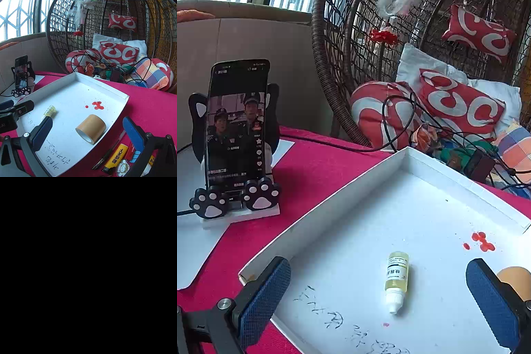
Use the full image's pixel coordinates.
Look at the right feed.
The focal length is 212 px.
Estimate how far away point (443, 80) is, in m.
0.644
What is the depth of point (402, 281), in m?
0.175
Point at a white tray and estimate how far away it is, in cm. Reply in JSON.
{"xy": [346, 190], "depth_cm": 22.4}
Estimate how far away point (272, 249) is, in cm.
15.0
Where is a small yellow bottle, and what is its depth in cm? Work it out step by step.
Pixel: (397, 280)
Opposite edges: (385, 282), (408, 284)
Apparent span = sqrt((408 - 385)**2 + (284 - 282)**2) = 23 px
True span ~ 2.0 cm
Distance from the camera = focal length * true span / apparent span = 212 * 2.0 / 23 = 18.4 cm
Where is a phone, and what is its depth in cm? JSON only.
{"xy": [238, 122], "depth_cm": 17.5}
